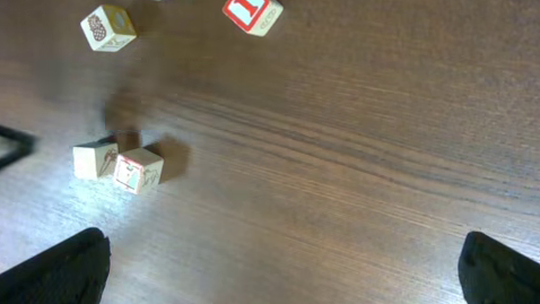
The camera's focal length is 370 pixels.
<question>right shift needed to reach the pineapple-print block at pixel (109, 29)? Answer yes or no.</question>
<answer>no</answer>
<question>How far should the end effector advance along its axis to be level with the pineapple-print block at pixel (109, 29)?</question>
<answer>Estimated 25.4 cm.</answer>
